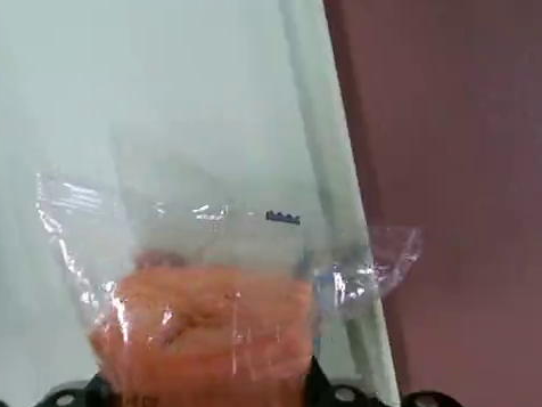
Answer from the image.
(1) How far from the camera would you say the surface at 66,311 is?
Solution: About 17.4 cm
(2) please estimate depth for the surface at 501,266
Solution: About 17.3 cm
(3) How far away from the viewer does the surface at 379,361 sit?
Solution: About 17.6 cm
(4) What depth would a depth sensor at the camera report for the surface at 162,176?
Solution: About 16.4 cm
(5) Are the camera and the surface at 508,265 separated by more than 25 cm?
Solution: Nope
